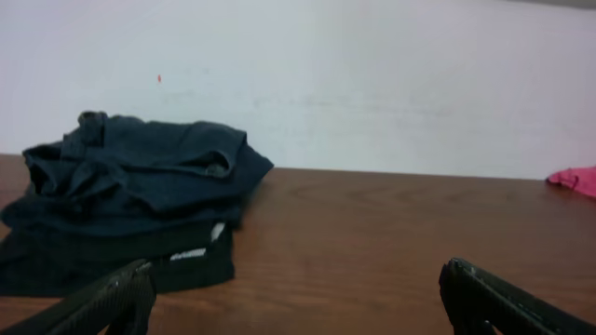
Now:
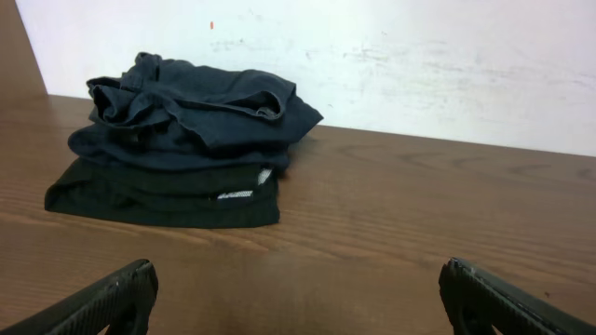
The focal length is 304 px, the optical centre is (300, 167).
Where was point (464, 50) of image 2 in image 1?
[397, 94]
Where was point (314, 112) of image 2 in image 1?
[264, 160]
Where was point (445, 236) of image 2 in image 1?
[393, 273]
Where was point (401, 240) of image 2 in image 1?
[353, 282]
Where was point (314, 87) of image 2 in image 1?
[264, 132]
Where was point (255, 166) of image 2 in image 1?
[207, 223]
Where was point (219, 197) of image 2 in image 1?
[171, 258]
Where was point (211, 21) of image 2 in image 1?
[159, 75]
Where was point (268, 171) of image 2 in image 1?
[222, 225]
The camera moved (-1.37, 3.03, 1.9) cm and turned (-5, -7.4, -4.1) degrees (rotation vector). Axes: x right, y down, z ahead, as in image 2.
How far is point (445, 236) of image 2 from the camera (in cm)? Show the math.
Same point in image 1: (393, 273)
Lens distortion: small
With the camera's turn undone = (393, 273) rotated by (5, 7.4, 4.1) degrees = (427, 256)
Shift in y = 256 − 236 = 20 px
Pixels from centre = 256 − 167 = 89 px
Depth = (focal length × move down − pixels from centre × move ahead) / shift = (304 × 3.03 − 89 × 1.9) / 20 = (921.12 − 169.1) / 20 = 752.02 / 20 = 37.6 cm
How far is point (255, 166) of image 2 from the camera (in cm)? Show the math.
Same point in image 1: (207, 223)
Lens distortion: small
With the camera's turn undone = (207, 223) rotated by (5, 7.4, 4.1) degrees = (247, 190)
Shift in y = 190 − 166 = 24 px
Pixels from centre = 190 − 167 = 23 px
Depth = (focal length × move down − pixels from centre × move ahead) / shift = (304 × 3.03 − 23 × 1.9) / 24 = (921.12 − 43.7) / 24 = 877.42 / 24 = 36.6 cm
